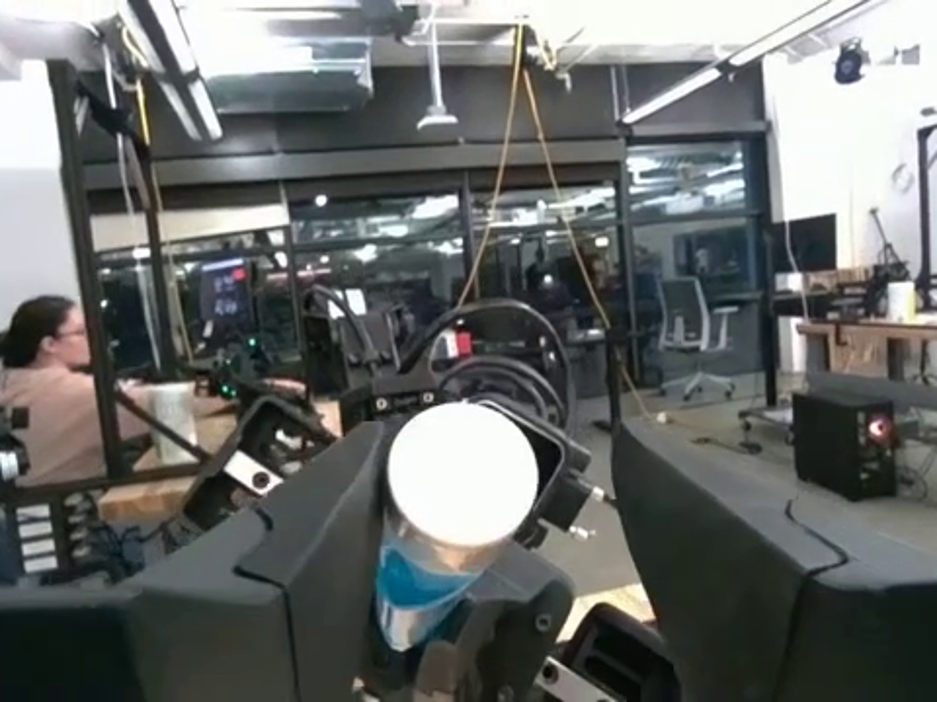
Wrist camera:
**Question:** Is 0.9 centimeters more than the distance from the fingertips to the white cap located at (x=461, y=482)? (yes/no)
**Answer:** No

